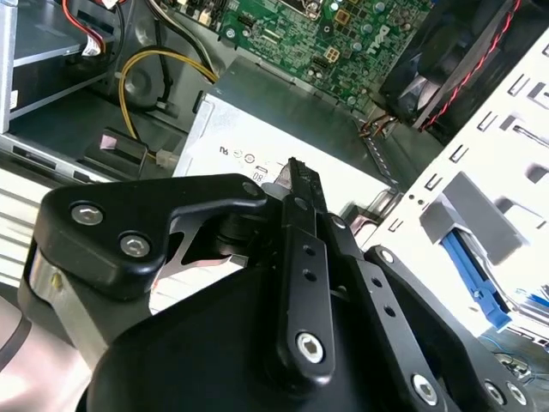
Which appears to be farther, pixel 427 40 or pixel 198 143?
pixel 427 40

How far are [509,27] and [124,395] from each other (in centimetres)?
22.0

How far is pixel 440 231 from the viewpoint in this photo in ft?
1.275

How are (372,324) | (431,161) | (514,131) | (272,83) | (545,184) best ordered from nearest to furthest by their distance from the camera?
1. (372,324)
2. (431,161)
3. (272,83)
4. (514,131)
5. (545,184)

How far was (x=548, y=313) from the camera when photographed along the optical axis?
0.312 metres

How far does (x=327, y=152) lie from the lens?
218mm

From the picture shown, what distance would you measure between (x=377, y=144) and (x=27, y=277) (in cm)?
26.3

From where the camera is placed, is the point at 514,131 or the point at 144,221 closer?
the point at 144,221

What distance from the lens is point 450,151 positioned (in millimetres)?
196

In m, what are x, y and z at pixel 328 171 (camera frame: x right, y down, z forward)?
(0.036, -0.021, 0.222)

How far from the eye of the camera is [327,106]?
0.341m

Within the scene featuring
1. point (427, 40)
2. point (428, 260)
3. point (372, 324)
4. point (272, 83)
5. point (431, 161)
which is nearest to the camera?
point (372, 324)

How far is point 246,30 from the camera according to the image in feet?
1.000

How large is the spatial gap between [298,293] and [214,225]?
0.046 meters

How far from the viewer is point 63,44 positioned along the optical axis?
0.248m

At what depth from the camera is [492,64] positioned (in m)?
0.178

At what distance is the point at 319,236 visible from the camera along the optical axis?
0.115 m

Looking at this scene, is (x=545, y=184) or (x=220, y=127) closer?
(x=220, y=127)

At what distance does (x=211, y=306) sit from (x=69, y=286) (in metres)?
0.030

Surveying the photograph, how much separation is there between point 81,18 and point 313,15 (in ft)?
0.679

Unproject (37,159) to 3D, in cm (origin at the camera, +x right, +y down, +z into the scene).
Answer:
(-15.1, -2.9, 21.5)

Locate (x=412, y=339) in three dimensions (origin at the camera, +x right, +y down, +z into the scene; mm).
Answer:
(31, 30, 75)

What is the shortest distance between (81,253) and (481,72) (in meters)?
0.207
